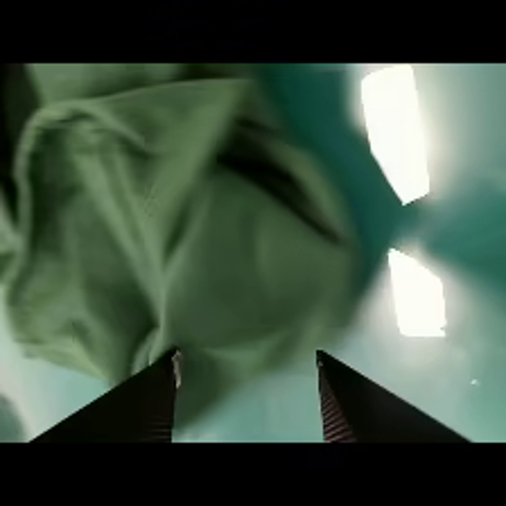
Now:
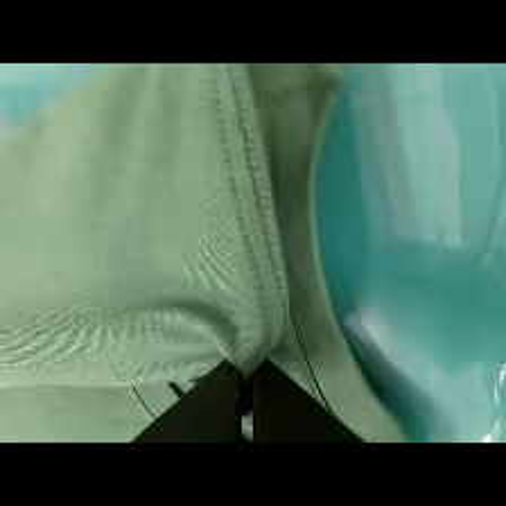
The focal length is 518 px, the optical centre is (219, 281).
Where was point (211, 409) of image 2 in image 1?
on the gripper
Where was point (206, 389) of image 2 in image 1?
on the gripper
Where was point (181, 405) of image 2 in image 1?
on the gripper
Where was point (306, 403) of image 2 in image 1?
on the gripper
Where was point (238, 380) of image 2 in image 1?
on the gripper
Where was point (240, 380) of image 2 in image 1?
on the gripper
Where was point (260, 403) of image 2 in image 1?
on the gripper
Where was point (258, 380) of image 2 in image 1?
on the gripper
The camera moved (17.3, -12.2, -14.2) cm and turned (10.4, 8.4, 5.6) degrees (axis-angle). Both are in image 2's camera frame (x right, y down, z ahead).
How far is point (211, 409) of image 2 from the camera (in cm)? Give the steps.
Match in image 1: it moves with the camera, so can't triangulate
Estimated depth ≈ 14.3 cm
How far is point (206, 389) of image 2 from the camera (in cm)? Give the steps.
Match in image 1: it moves with the camera, so can't triangulate
Estimated depth ≈ 15.7 cm
